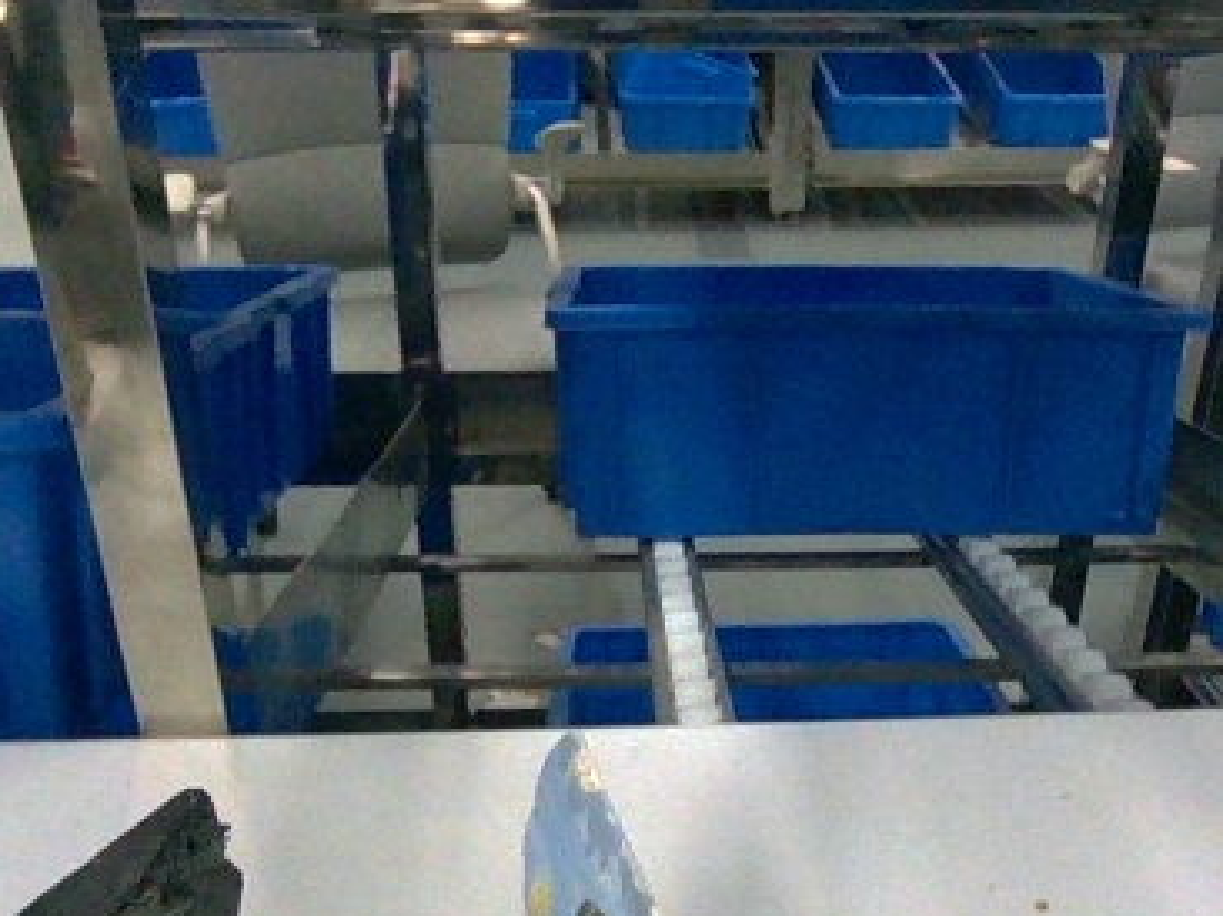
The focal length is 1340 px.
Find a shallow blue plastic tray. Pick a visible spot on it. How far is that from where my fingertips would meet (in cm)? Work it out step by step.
Where the fingertips would meet: at (784, 839), depth ~ 10.1 cm
Shallow blue plastic tray: at (730, 432), depth ~ 95.2 cm
Forward = object depth - fingertip depth = 95.2 - 10.1 = 85.1 cm
Right of the fingertips ~ 3.7 cm
Down from the fingertips ~ -9.6 cm
Distance = sqrt(forward**2 + right**2 + down**2) = sqrt(85.1**2 + 3.7**2 + (-9.6)**2) = 85.7 cm
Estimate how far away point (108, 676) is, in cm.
66.0
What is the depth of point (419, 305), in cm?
116.8
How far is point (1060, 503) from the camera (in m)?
0.983
